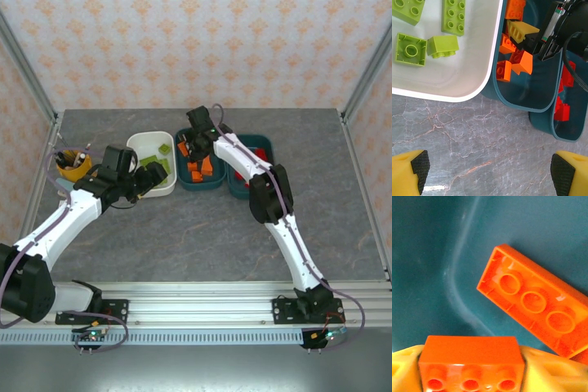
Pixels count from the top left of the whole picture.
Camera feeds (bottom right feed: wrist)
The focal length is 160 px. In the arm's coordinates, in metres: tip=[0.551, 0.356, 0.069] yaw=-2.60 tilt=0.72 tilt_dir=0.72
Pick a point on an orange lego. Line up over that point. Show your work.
Orange lego: at (469, 353)
Where the gripper would land: (471, 352)
Error right in the image ≈ 0.008 m
Error up in the image ≈ 0.017 m
Image right, in the arm's axes = (cos(yaw), sin(yaw)) = (cos(-2.60), sin(-2.60)) = (-0.857, -0.516)
Image up, in the arm's axes = (-sin(yaw), cos(yaw)) = (0.516, -0.857)
Move = error right * image right + error up * image up = 0.008 * (-0.857, -0.516) + 0.017 * (0.516, -0.857) = (0.002, -0.019) m
Goal = tip + move = (0.551, 0.356) + (0.002, -0.019) = (0.553, 0.337) m
Length of the move = sqrt(0.002^2 + (-0.019)^2) = 0.019 m
Lined up before moving (within 0.02 m)? 0.019 < 0.02, so yes
